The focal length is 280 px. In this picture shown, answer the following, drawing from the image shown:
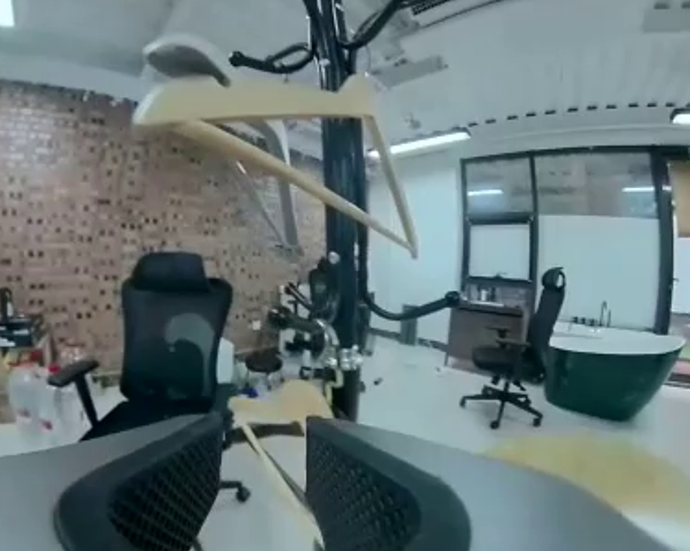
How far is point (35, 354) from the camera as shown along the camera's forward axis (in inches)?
50.94

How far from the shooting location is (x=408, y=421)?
107.30 inches

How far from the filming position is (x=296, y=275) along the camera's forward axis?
4.634 metres

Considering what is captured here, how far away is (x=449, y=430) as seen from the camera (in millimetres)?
2583

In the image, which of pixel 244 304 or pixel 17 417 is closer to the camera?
pixel 17 417

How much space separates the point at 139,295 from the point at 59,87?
275.6 centimetres

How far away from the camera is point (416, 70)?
3.057m

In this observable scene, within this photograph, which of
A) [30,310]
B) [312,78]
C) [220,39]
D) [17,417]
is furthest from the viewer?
[312,78]

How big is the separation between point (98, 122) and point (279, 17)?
2195mm

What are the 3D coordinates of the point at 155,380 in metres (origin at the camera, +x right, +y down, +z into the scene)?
(-1.026, 0.606, 1.287)

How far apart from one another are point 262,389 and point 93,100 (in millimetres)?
3827

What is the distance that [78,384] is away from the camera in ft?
2.942

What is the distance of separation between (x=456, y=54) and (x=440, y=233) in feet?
11.478

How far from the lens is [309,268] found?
4883mm

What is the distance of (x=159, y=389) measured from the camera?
1297mm

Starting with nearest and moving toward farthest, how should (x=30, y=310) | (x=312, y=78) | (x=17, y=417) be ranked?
(x=17, y=417) → (x=30, y=310) → (x=312, y=78)

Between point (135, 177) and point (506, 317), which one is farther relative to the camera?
point (506, 317)

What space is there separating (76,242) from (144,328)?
1815 millimetres

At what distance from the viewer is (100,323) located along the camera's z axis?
7.242 feet

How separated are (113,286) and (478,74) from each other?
5.098 meters

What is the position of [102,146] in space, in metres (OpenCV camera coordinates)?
(-2.440, -1.421, 2.098)

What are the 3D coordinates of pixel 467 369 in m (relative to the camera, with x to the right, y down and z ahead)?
(1.936, 1.414, 4.327)

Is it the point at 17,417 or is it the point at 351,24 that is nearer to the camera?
the point at 17,417
